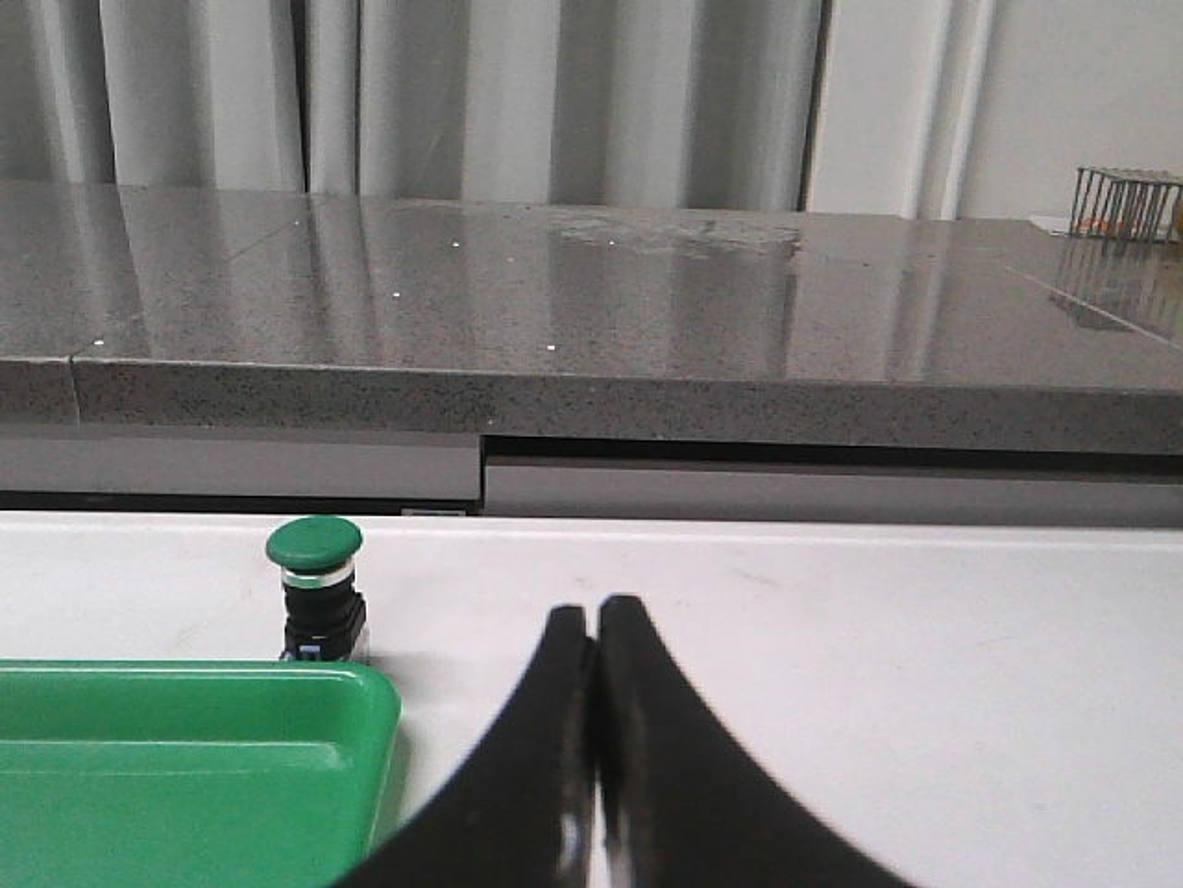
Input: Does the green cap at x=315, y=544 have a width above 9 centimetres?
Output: no
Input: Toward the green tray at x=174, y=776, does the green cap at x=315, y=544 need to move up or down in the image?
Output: down
